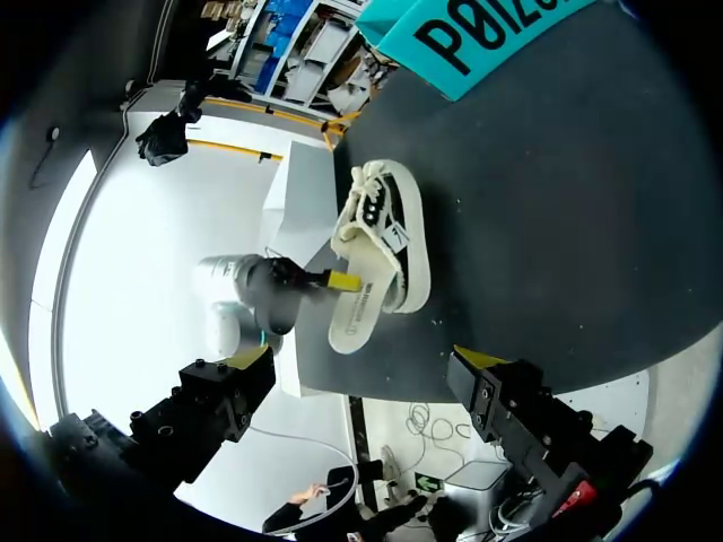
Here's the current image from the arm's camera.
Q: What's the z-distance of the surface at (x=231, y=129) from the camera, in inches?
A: 65.7in.
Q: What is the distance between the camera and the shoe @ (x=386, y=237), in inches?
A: 12.0in.
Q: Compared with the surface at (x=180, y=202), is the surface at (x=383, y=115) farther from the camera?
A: No.
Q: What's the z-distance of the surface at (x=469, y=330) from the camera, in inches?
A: 10.0in.
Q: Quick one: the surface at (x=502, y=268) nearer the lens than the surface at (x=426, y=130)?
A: Yes.
